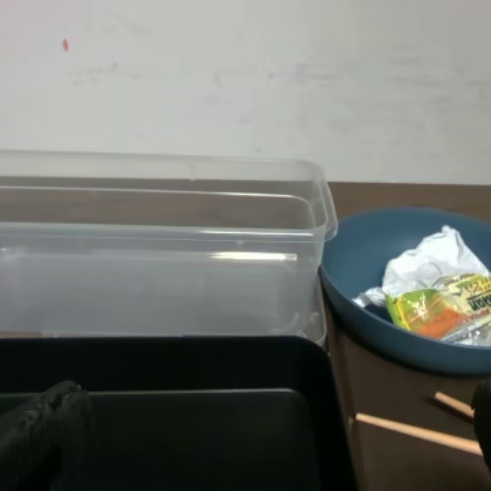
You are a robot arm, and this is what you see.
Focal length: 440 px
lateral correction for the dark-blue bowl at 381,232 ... right
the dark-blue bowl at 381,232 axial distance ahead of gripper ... 33.4 centimetres
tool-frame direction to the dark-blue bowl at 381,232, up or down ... down
